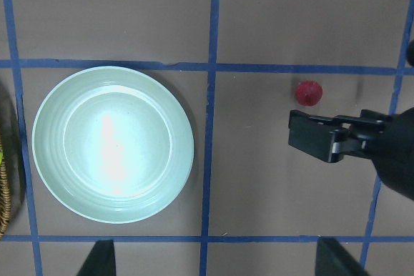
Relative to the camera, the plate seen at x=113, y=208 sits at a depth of 441 mm.
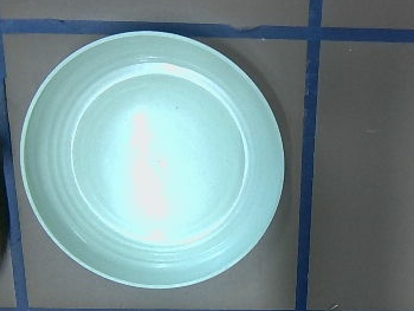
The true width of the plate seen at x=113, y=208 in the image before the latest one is 197 mm.
